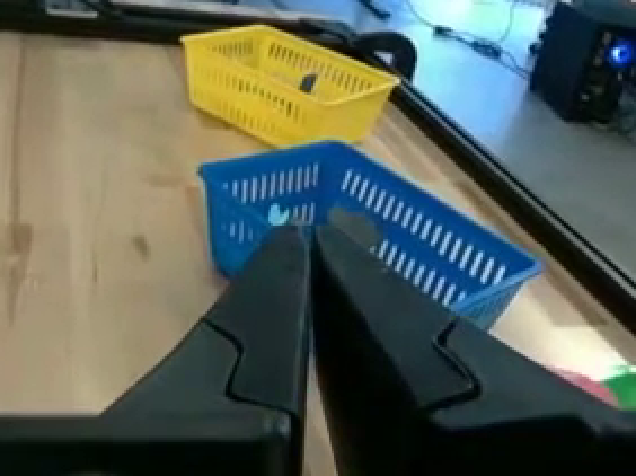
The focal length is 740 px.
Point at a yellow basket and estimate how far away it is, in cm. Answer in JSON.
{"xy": [285, 89], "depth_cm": 54.3}
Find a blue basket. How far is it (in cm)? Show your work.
Location: (470, 269)
Edge pixels: (206, 194), (535, 260)
Span in pixels = √((535 − 206)² + (260 − 194)²) = 336 px
Real span ≈ 17.1 cm
Distance = focal length × real span / span in pixels = 740 × 17.1 / 336 = 37.7 cm
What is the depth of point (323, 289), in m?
0.091
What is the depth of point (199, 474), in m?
0.035
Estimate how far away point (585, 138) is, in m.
3.248
